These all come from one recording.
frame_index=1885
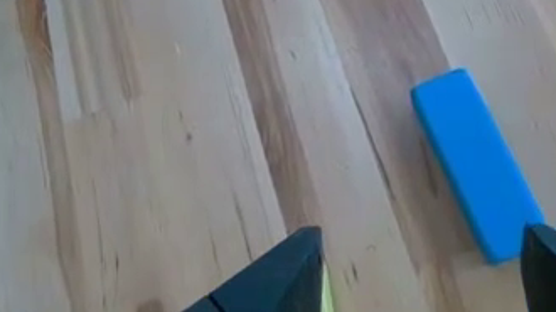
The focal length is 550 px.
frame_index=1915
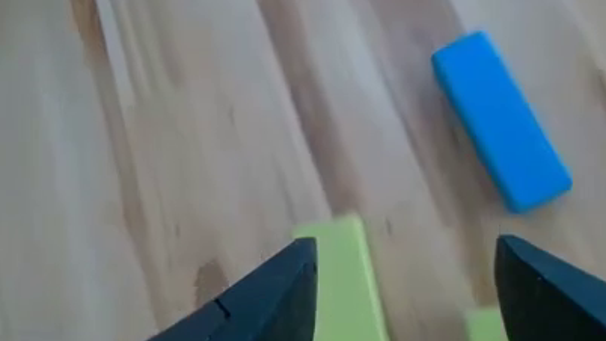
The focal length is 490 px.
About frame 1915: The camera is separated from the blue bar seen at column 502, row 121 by 18.5 cm.
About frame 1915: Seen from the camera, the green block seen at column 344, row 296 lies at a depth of 19.4 cm.
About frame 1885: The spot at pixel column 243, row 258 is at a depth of 22.9 cm.
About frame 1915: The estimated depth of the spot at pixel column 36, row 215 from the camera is 27.0 cm.
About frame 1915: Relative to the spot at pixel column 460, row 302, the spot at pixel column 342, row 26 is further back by 4.2 cm.
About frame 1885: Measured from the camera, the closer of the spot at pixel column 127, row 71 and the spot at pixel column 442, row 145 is the spot at pixel column 442, row 145.
